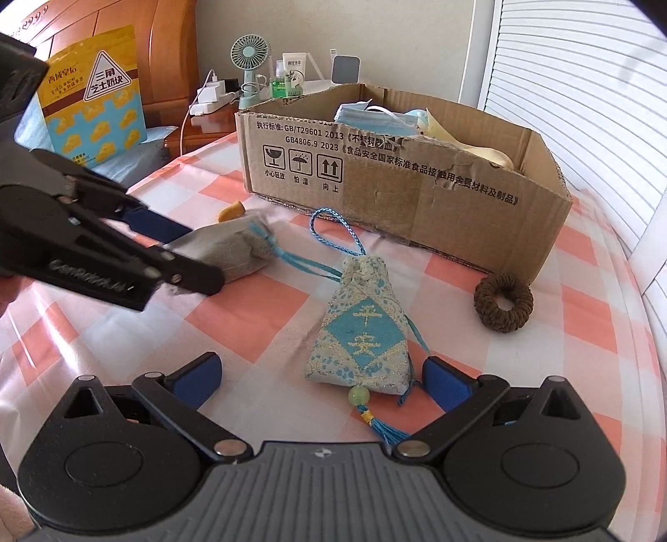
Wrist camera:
Ranking pixel (x=296, y=398) and pixel (x=486, y=131) by distance from the camera, which comes out farther?
pixel (x=486, y=131)
how far past pixel (x=110, y=274) is pixel (x=237, y=74), depth-wise
[m]
0.688
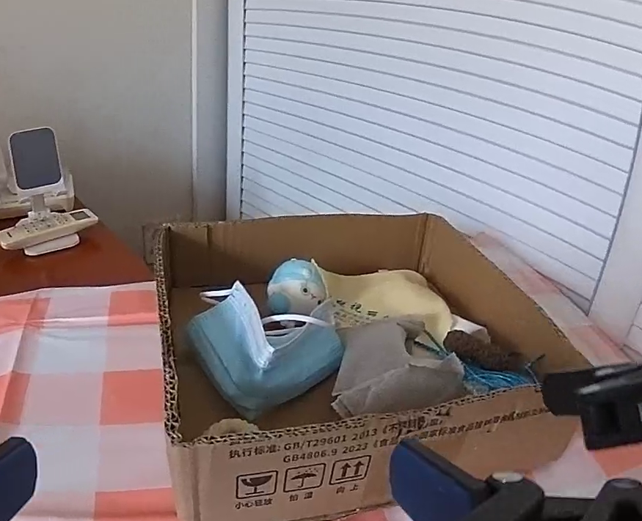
Ranking pixel (x=399, y=465) and pixel (x=235, y=213) by distance from the camera, which comes out farther?
pixel (x=235, y=213)
how far past pixel (x=268, y=436) is pixel (x=85, y=372), depth-wise
[m]
0.132
